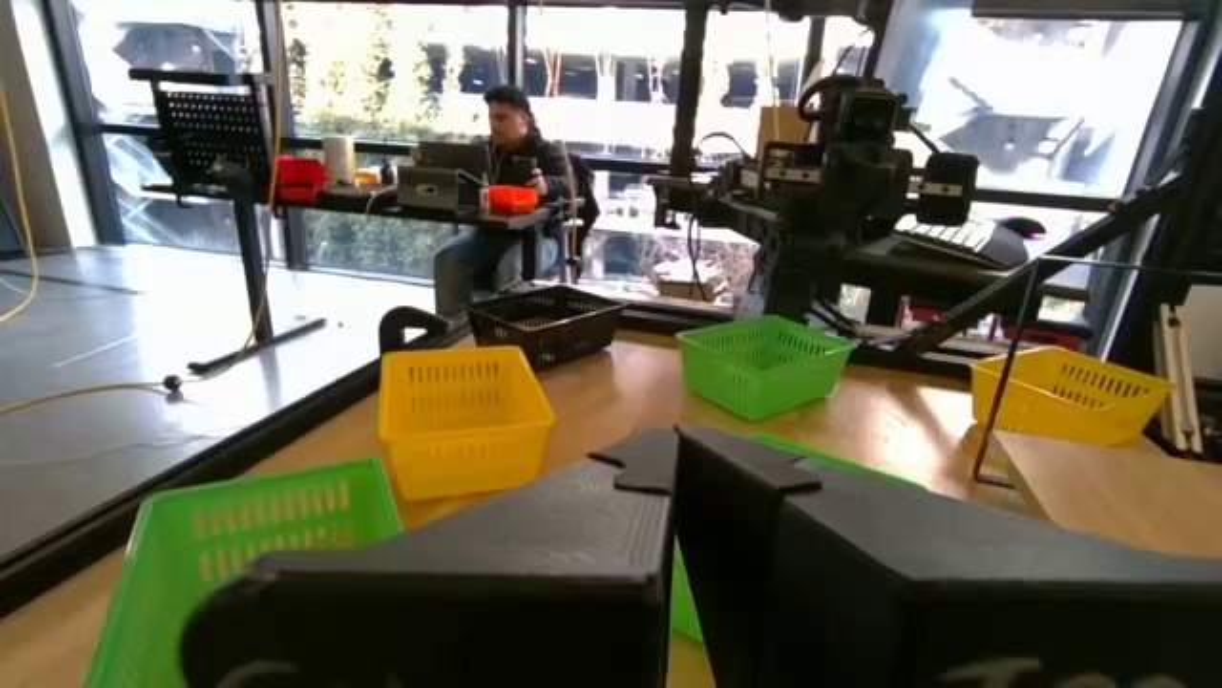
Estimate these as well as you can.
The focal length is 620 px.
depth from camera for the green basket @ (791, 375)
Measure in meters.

Approximately 0.585 m.

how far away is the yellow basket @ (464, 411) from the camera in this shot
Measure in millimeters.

Approximately 547 mm.

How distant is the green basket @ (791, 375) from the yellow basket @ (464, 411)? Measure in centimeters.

Approximately 30.3 cm.

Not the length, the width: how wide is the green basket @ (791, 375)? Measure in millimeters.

Approximately 166 mm.

